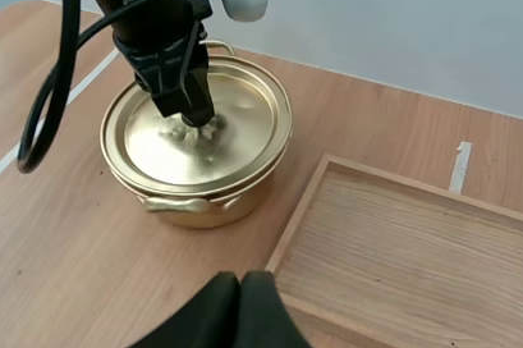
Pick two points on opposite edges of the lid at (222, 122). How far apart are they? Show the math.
Physical size ≈ 17.0 cm
Opposite edges: (107, 162), (287, 100)
Apparent size = sqrt((287 - 107)^2 + (162 - 100)^2) = 190 px
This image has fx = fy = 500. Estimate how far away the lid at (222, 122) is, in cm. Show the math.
Depth = focal length * physical size / apparent size = 500 * 17.0 / 190 = 44.7 cm
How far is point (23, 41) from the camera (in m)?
0.665
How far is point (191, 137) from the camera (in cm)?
44.2
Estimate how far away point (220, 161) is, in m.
0.425
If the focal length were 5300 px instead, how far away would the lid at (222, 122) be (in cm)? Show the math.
Depth = focal length * physical size / apparent size = 5300 * 17.0 / 190 = 474.2 cm
